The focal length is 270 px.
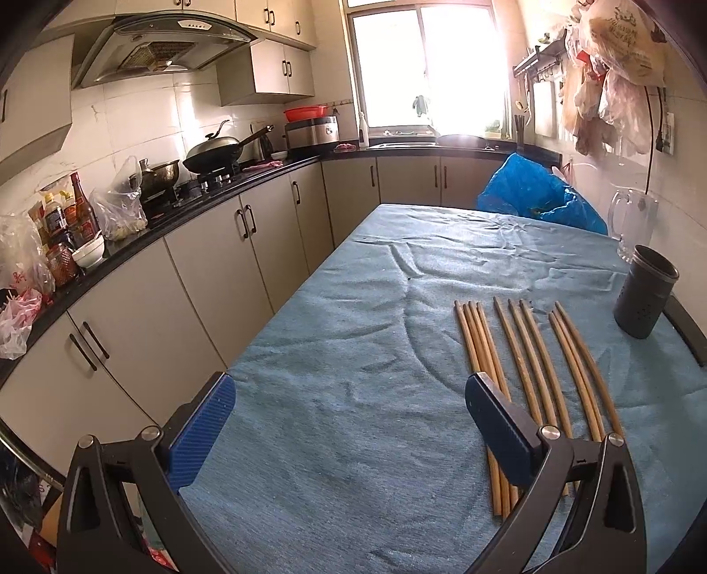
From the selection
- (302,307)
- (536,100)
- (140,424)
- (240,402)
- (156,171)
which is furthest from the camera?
(536,100)

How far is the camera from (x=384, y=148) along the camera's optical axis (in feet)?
4.71

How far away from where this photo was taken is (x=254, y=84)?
3.775 feet

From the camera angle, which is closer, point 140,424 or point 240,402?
point 240,402

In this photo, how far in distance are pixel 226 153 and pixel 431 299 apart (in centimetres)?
119.4

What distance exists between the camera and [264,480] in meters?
0.16

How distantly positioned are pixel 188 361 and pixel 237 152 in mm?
965

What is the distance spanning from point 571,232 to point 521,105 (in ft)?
4.90

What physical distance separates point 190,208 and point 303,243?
2.533 feet

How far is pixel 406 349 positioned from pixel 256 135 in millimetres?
1178

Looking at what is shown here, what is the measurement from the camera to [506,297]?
0.31 metres

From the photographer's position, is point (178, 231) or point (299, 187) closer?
point (178, 231)

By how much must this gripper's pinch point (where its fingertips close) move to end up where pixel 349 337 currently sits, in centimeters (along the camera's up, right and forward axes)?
(-0.9, -0.1, 15.1)

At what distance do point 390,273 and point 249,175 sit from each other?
1.06 metres

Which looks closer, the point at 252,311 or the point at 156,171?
the point at 156,171

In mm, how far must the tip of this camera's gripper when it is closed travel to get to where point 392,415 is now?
99

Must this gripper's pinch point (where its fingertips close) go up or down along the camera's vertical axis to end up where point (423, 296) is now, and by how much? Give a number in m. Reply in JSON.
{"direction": "up", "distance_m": 0.034}

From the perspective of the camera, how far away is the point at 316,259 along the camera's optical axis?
167.8 cm

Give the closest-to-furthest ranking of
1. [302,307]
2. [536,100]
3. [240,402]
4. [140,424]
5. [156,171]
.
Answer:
[240,402] → [302,307] → [140,424] → [156,171] → [536,100]

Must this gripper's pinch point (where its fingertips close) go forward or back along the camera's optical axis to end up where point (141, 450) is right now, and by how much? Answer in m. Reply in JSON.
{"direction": "back", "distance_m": 0.078}

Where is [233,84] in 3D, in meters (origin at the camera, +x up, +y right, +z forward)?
(1.298, -0.722, 1.169)

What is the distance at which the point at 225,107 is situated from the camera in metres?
1.32

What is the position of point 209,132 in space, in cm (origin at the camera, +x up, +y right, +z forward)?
(100.1, -86.6, 127.5)

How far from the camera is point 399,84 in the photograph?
1597 millimetres

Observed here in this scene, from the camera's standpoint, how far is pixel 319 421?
0.20 m

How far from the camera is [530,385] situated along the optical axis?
195 millimetres

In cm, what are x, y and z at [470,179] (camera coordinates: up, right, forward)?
(64.2, 65.9, 130.0)
